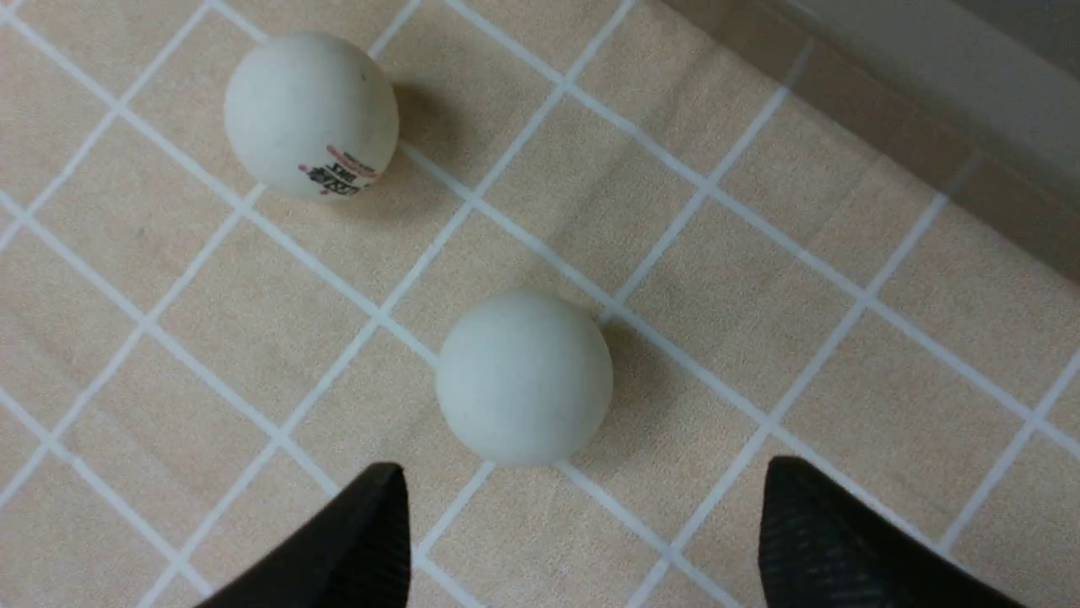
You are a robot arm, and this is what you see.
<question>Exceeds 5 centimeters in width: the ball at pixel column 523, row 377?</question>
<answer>Nope.</answer>
